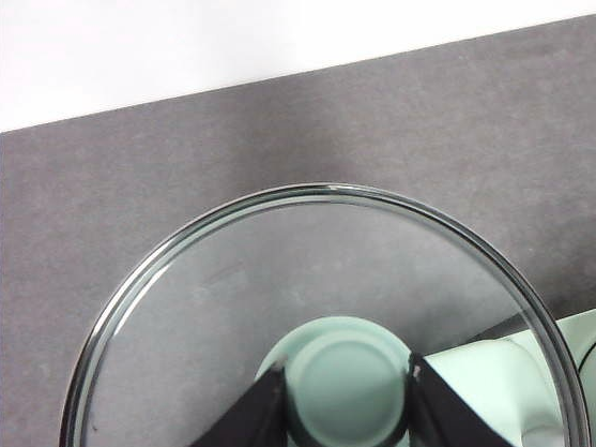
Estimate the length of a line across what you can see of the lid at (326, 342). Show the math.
Actual span ≈ 14.9 cm
Edges: (84, 348), (561, 338)
Span in the image = sqrt((561 - 84)^2 + (348 - 338)^2) = 477 px
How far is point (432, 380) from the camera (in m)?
0.11
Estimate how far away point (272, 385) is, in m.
0.10
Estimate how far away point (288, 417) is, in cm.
11.0
